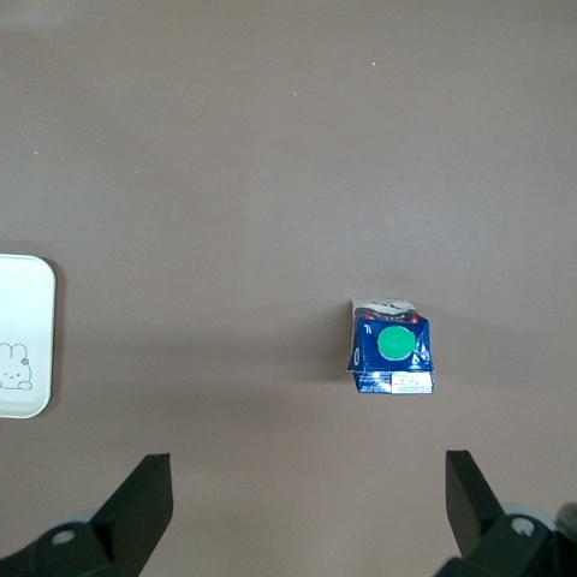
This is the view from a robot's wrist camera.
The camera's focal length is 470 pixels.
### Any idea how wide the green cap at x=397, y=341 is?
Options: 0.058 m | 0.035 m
0.035 m

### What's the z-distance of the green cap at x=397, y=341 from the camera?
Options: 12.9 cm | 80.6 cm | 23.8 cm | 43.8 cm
43.8 cm

